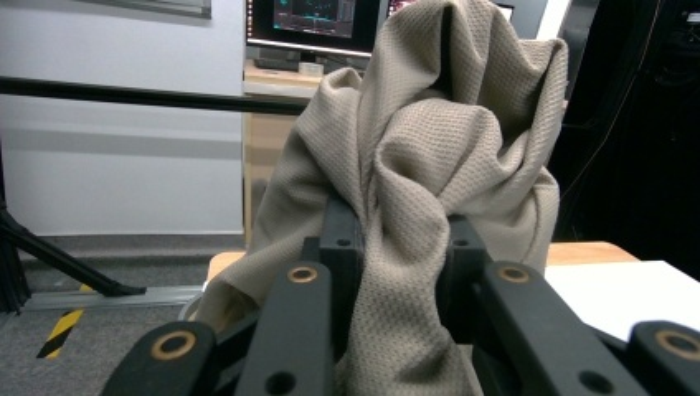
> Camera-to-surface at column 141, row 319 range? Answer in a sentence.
The distance between the lens and the surface at column 141, row 319 is 117.1 cm.
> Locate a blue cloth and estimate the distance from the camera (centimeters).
I can't see the blue cloth here.
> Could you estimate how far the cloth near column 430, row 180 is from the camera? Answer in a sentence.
The camera is separated from the cloth near column 430, row 180 by 8.9 cm.
